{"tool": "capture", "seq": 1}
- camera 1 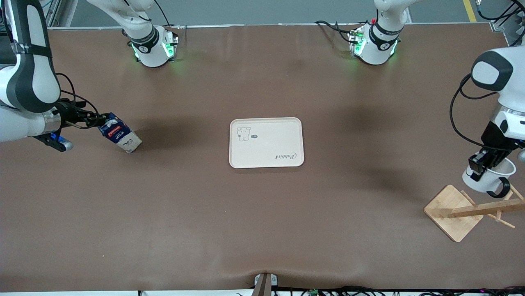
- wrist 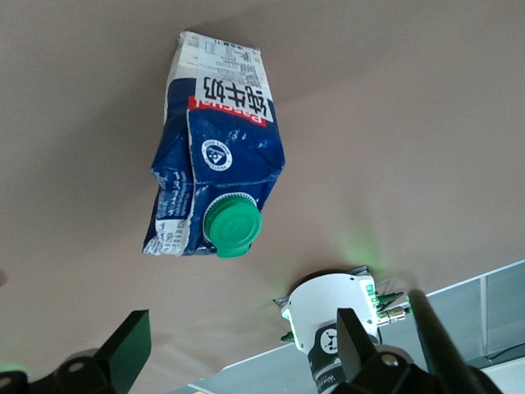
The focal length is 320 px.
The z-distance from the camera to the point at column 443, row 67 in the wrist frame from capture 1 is thirty-four centimetres.
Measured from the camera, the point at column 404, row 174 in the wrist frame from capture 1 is forty-four centimetres away.
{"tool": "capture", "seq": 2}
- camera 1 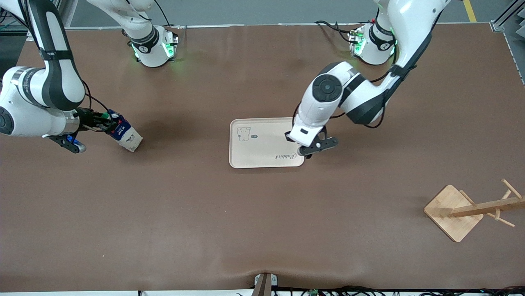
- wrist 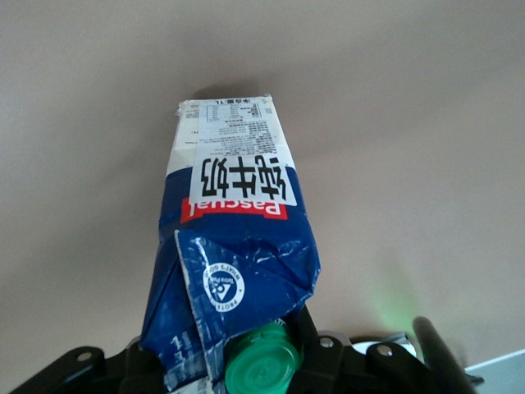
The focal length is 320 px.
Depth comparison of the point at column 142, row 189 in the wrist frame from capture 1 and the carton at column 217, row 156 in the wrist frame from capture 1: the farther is the point at column 142, row 189 in the wrist frame from capture 1.
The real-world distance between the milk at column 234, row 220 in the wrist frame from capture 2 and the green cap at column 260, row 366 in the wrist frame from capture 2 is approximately five centimetres.
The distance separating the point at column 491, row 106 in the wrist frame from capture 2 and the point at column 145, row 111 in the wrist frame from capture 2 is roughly thirty-one centimetres.
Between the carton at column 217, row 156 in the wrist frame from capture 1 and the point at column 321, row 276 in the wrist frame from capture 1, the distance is forty-seven centimetres.
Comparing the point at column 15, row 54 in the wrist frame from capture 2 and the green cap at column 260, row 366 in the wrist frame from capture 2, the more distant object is the point at column 15, row 54 in the wrist frame from capture 2.
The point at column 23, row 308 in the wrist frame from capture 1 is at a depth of fifty-three centimetres.
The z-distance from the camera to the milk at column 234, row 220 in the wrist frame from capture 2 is twelve centimetres.
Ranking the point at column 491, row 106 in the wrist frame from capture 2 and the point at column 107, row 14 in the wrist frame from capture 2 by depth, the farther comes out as the point at column 491, row 106 in the wrist frame from capture 2.
